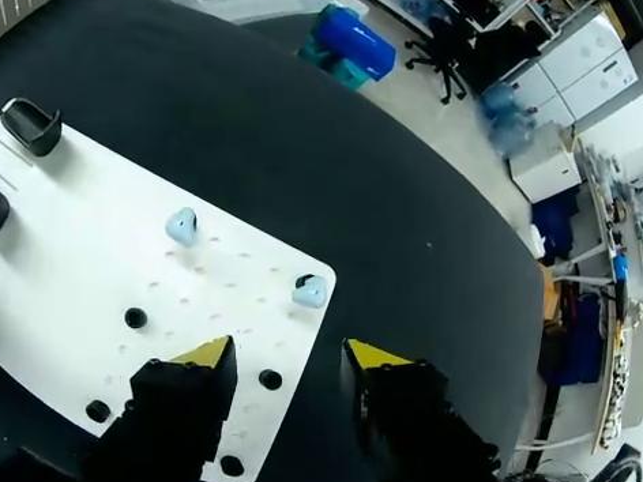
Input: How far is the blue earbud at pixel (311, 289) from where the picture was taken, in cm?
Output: 14.3 centimetres or so.
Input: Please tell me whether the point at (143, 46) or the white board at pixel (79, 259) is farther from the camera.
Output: The point at (143, 46), by depth.
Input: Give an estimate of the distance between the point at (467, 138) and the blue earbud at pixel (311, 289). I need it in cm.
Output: ~224.7 centimetres
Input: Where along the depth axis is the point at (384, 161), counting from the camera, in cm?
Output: Its depth is about 25.3 centimetres.
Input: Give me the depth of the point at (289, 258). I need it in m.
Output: Depth: 0.177 metres.
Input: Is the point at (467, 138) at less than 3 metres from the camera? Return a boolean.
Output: True
